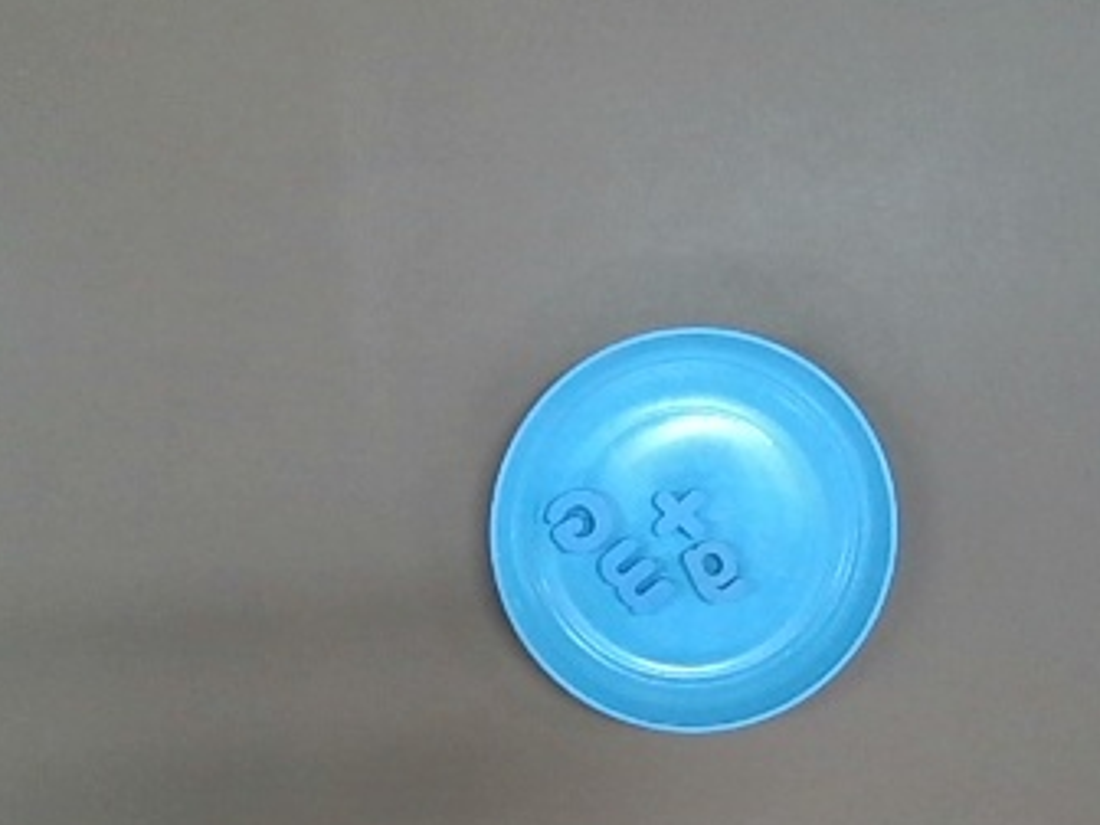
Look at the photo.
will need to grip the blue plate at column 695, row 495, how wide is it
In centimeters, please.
Something like 19.6 centimeters.

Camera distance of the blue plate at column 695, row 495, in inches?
24.8 inches, roughly.

